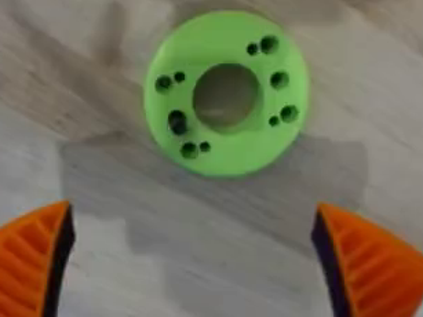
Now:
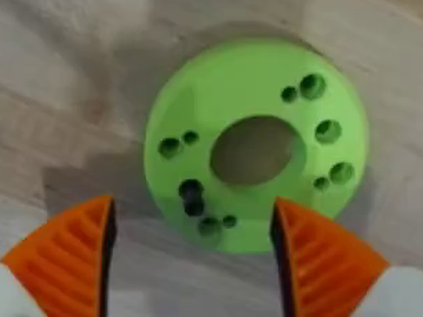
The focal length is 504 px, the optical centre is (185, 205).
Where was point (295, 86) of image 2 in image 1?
[257, 43]
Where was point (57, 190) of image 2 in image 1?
[74, 119]
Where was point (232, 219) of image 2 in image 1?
[206, 146]
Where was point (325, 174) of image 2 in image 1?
[277, 114]
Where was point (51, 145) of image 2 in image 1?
[74, 82]
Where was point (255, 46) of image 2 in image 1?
[229, 12]
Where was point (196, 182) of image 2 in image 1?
[181, 112]
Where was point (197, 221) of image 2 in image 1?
[180, 145]
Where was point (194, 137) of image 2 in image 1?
[182, 76]
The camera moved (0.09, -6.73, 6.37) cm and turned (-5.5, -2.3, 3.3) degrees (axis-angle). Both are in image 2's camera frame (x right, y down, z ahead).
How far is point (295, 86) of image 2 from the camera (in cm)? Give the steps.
In image 1: (257, 43)
Lens distortion: small
Without the rotation = (257, 43) rotated by (5.5, 2.3, -3.3) degrees = (270, -18)
Shift in y = -18 - 86 = -104 px
Pixels from centre = -18 - 205 = -223 px
Depth = (focal length * move down - pixels from centre * move ahead) / shift = (504 * (-6.73) - (-223) * 6.37) / (-104) = (-3391.92 - (-1420.51)) / (-104) = -1971.41 / (-104) = 19.0 cm
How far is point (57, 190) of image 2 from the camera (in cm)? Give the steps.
In image 1: (74, 119)
Lens distortion: small
Without the rotation = (74, 119) rotated by (5.5, 2.3, -3.3) degrees = (87, 75)
Shift in y = 75 - 190 = -115 px
Pixels from centre = 75 - 205 = -130 px
Depth = (focal length * move down - pixels from centre * move ahead) / shift = (504 * (-6.73) - (-130) * 6.37) / (-115) = (-3391.92 - (-828.1)) / (-115) = -2563.82 / (-115) = 22.3 cm
